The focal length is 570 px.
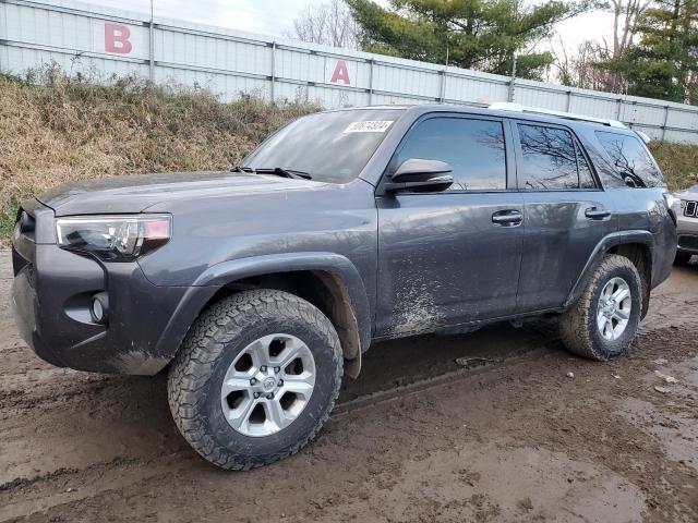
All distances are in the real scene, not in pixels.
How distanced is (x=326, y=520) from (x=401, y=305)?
1264 mm

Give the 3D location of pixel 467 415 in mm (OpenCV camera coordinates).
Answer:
(730, 953, 3500)

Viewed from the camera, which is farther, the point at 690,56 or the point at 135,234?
the point at 690,56

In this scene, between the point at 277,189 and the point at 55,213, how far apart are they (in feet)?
3.45

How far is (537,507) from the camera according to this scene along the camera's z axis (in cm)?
263

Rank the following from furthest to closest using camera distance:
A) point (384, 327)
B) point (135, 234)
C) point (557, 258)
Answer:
point (557, 258)
point (384, 327)
point (135, 234)

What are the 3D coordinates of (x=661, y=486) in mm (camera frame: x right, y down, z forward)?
(1565, 1128, 2840)

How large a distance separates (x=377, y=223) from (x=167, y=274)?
3.84 ft

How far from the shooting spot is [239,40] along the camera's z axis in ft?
46.4

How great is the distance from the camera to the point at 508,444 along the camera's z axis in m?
3.18

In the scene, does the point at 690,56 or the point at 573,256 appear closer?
the point at 573,256

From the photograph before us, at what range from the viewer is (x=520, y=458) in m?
3.04

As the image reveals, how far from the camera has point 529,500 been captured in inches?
105

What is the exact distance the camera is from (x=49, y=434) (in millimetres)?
3055

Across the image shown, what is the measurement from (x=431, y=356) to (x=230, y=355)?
2.18m

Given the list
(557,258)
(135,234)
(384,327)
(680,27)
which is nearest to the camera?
(135,234)

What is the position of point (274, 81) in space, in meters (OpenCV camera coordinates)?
(-1.96, -4.74, 14.90)

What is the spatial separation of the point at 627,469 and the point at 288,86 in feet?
45.4

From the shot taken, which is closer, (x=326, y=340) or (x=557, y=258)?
(x=326, y=340)

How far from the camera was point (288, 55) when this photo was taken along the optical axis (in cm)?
1500

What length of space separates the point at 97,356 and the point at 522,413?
2.51 metres

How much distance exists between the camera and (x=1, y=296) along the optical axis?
18.0ft

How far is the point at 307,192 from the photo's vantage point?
2977 millimetres
